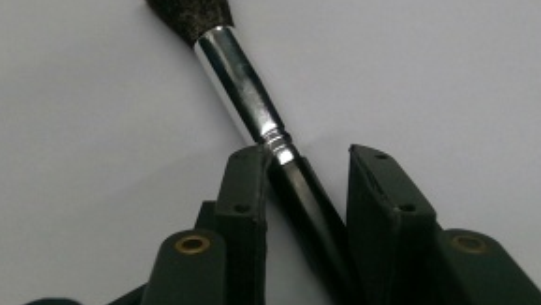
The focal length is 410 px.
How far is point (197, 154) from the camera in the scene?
0.378ft

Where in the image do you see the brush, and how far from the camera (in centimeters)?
(244, 92), 10.6 centimeters

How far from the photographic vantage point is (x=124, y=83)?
0.123m

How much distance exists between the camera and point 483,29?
13.7cm

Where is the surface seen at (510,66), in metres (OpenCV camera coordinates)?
(0.077, -0.028, 0.131)

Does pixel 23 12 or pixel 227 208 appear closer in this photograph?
pixel 227 208

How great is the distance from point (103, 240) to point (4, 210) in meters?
0.029

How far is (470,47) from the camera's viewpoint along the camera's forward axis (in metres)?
0.133

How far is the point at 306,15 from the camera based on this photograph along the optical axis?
135 millimetres

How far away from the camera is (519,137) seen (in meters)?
0.122

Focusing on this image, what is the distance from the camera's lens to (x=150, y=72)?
0.125m

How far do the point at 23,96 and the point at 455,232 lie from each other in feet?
0.396

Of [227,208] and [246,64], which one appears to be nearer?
[227,208]

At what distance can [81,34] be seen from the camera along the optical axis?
129mm

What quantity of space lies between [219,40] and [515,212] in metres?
0.097

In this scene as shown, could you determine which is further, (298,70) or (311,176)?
(298,70)

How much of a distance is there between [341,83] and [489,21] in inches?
2.29

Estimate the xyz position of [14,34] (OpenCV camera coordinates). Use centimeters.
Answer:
(-8.2, -3.8, 12.8)
